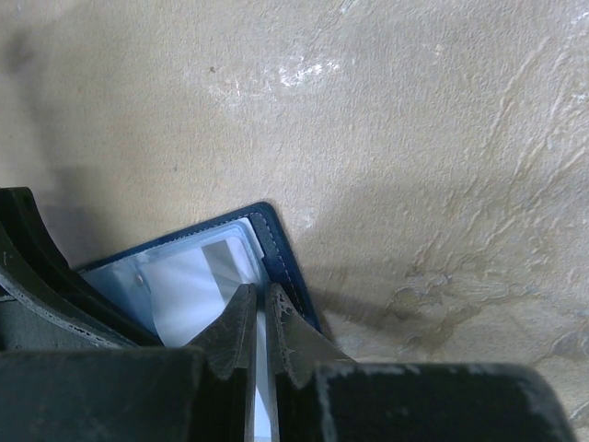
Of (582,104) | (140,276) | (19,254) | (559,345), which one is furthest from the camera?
(140,276)

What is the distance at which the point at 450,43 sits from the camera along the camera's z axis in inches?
4.19

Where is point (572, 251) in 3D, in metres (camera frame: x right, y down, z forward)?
(0.074, 0.008, 0.111)

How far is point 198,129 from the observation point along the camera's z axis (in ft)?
0.48

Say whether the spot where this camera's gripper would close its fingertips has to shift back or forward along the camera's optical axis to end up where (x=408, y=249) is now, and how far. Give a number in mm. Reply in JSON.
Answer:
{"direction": "back", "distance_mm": 18}

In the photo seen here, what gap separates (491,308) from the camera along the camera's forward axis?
0.12m

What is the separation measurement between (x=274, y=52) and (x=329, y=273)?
0.08 meters

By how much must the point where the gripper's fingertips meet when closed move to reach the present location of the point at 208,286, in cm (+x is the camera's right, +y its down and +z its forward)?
(-2.4, -0.1, 1.4)

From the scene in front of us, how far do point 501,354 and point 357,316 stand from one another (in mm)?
46

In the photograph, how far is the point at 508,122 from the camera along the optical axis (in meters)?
0.11

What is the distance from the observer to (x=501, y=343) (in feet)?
0.42

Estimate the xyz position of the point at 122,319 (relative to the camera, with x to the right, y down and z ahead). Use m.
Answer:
(-0.076, 0.043, 0.171)

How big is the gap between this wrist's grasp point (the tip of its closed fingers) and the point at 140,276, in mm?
65

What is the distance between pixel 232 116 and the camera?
0.14m

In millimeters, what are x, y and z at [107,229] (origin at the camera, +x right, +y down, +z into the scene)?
(-90, 4, 185)

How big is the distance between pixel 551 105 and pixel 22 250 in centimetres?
18.7

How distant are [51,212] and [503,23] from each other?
0.21 m

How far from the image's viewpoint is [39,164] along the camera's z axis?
0.623 feet

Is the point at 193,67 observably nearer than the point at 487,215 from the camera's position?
No

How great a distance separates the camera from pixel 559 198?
108 mm

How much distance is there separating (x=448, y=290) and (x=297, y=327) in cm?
5.7

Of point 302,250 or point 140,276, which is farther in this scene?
point 140,276

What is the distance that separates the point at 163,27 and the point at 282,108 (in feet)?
0.17

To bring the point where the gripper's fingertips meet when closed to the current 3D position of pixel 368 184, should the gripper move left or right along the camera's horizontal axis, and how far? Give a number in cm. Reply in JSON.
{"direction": "right", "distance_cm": 3.5}

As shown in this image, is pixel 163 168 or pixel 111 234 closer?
pixel 163 168

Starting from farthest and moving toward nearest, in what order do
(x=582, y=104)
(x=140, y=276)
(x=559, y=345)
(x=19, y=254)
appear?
(x=140, y=276), (x=19, y=254), (x=559, y=345), (x=582, y=104)

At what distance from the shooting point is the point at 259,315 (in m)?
0.11
